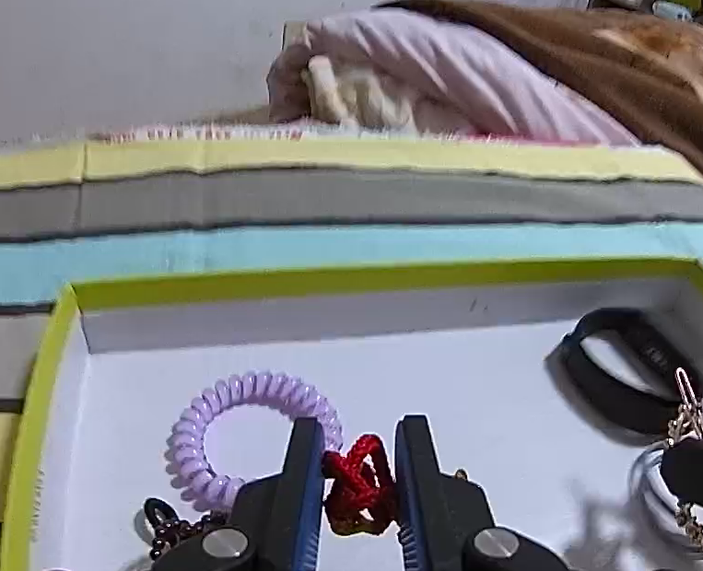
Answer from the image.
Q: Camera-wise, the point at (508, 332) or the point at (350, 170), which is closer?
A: The point at (508, 332)
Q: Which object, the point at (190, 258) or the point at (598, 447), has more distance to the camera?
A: The point at (190, 258)
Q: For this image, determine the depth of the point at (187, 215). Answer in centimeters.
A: Approximately 27.3 centimeters
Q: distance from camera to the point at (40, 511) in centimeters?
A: Approximately 13.1 centimeters
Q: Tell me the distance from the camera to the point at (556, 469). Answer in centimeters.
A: Approximately 18.2 centimeters
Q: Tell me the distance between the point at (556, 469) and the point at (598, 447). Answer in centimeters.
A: Approximately 2.1 centimeters
